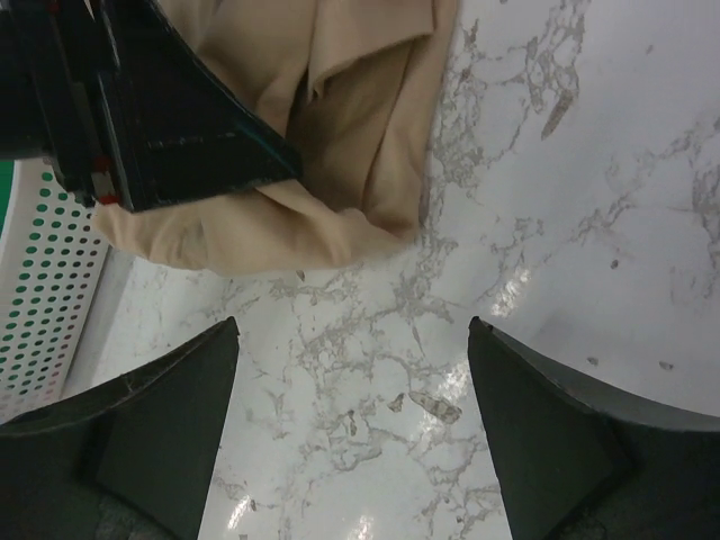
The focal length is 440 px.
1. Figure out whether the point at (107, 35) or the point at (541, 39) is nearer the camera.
the point at (107, 35)
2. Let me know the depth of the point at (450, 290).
20.2 cm
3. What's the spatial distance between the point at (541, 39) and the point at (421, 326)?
13.5 cm
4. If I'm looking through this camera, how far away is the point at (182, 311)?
32.6 cm
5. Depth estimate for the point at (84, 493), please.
6.6 cm
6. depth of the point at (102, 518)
7.1 cm
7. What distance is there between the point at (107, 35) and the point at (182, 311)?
21.4 cm
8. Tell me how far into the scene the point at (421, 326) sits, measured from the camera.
20.9 cm
